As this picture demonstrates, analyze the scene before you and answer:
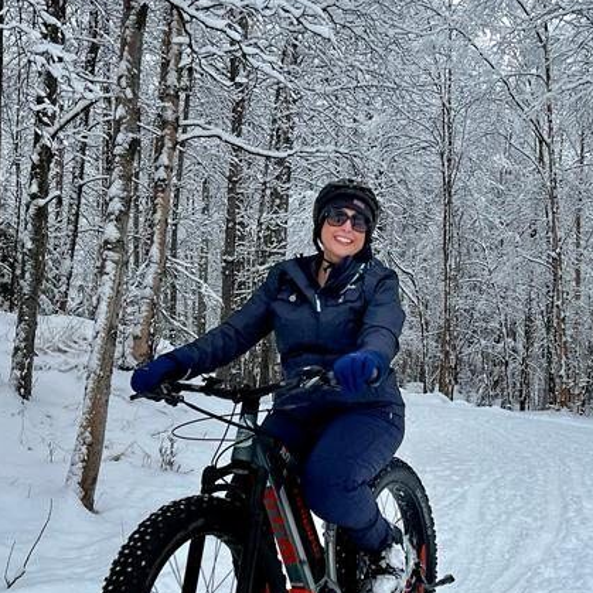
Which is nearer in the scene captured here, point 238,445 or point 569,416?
point 238,445

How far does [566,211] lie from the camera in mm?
26870

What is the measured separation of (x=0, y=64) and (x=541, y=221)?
71.3 feet

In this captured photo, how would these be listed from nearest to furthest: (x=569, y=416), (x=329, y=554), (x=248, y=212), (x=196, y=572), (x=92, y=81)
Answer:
(x=196, y=572) < (x=329, y=554) < (x=92, y=81) < (x=569, y=416) < (x=248, y=212)

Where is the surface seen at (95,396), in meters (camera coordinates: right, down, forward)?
(-1.78, 0.89, 6.76)

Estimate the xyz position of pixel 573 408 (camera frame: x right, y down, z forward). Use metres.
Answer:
(8.03, 3.23, 21.33)

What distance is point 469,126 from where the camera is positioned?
24.1 m

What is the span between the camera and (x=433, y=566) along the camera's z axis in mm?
3646

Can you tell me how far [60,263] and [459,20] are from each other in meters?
11.1

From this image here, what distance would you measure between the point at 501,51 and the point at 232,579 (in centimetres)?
1607

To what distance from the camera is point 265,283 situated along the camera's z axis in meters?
3.27

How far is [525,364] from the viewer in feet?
102

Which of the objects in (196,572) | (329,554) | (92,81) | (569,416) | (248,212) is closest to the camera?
(196,572)

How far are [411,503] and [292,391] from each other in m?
1.29

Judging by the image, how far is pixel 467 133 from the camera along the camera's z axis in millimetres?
24108

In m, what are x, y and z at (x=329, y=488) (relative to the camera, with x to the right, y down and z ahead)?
(0.13, 0.73, 2.87)

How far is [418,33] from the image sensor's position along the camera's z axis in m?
11.4

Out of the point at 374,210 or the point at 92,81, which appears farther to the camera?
the point at 92,81

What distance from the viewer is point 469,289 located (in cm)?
3293

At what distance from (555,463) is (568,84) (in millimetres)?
5159

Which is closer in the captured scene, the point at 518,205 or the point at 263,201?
the point at 263,201

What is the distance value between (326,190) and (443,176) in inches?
817

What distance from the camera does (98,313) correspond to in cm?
669
